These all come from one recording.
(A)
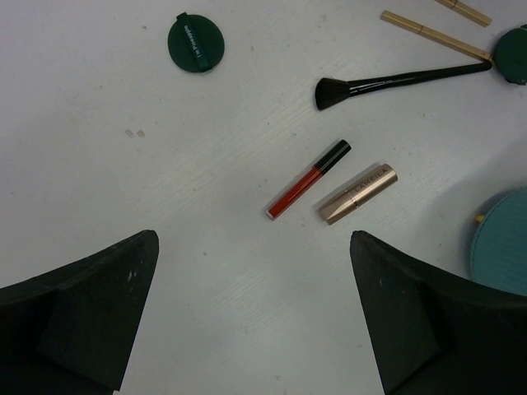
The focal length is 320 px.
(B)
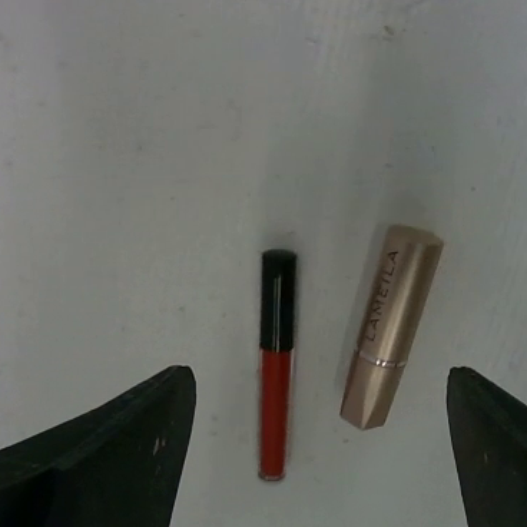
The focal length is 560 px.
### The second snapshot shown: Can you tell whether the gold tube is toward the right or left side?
Right

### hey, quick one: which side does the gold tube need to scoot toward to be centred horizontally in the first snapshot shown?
Left

